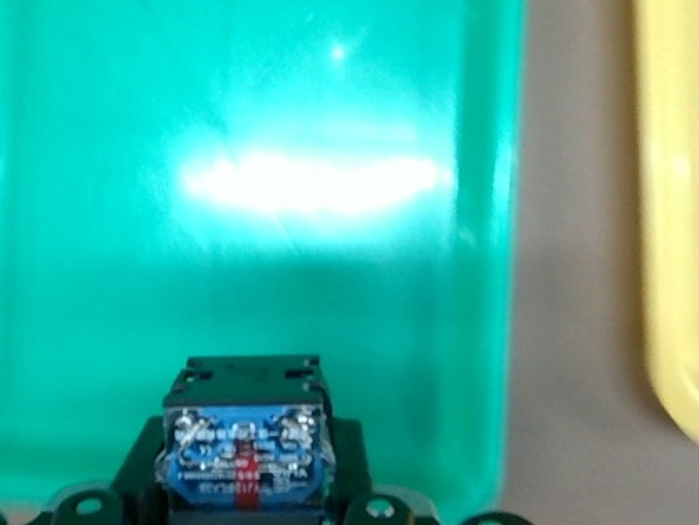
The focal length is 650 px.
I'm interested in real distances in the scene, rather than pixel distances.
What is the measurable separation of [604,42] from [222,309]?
0.21m

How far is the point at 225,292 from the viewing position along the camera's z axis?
292 mm

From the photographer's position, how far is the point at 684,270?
0.29 metres

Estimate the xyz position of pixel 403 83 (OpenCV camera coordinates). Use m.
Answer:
(0.024, -0.080, 0.289)

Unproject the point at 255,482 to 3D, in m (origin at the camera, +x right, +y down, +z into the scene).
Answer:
(-0.020, 0.045, 0.135)

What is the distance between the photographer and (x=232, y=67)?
287mm

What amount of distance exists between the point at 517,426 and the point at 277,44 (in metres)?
0.20

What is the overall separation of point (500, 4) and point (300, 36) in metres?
0.09

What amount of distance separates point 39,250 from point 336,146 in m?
0.14

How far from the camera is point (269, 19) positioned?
0.29 meters

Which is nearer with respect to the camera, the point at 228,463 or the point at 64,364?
the point at 228,463

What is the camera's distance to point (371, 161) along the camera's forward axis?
0.953 feet

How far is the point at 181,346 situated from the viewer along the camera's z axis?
0.29 meters

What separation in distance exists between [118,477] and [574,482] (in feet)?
0.76

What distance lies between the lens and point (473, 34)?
11.19 inches

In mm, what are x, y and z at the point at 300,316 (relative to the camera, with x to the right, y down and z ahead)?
(-22, 24, 293)

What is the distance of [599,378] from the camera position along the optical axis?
0.980 ft

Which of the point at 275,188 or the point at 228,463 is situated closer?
the point at 228,463

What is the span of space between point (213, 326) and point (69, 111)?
0.391 ft

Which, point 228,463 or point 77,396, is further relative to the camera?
point 77,396

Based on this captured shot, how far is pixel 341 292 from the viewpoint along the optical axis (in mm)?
293
